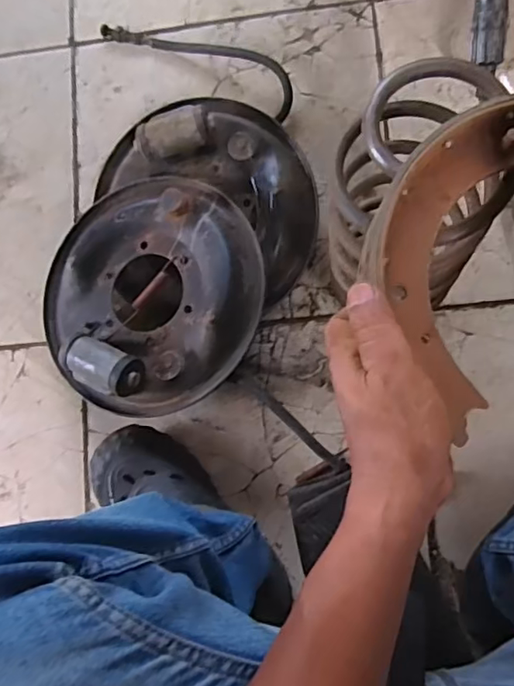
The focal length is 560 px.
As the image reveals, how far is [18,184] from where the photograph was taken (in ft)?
2.503

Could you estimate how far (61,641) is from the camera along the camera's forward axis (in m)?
0.268

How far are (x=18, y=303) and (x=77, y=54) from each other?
34.2 centimetres

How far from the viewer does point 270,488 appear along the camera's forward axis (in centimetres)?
66.5

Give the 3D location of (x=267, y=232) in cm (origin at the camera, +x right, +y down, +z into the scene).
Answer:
(1.4, -12.9, 65.8)

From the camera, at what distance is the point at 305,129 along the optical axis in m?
0.705

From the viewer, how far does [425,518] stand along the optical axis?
0.288 metres

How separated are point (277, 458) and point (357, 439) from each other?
1.280 ft

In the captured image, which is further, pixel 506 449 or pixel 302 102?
pixel 302 102

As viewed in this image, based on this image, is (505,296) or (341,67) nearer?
(505,296)

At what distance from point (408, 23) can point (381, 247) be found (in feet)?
1.776

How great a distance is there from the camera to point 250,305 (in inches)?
23.72

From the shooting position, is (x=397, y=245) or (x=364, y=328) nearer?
(x=364, y=328)

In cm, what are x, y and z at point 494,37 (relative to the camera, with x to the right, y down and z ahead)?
(19.5, -25.0, 45.6)

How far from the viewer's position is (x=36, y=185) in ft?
2.486

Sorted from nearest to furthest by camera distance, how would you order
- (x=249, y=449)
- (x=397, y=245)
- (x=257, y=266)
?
(x=397, y=245) → (x=257, y=266) → (x=249, y=449)

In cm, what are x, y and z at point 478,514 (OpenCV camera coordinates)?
(25.4, 19.6, 62.7)

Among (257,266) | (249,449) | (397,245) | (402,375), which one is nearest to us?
(402,375)

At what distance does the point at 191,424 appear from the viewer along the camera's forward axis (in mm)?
691

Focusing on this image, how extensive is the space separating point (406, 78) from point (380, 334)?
0.700 feet

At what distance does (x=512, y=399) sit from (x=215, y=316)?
1.182ft

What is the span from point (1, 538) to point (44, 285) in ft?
1.411

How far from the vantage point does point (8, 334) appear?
745mm
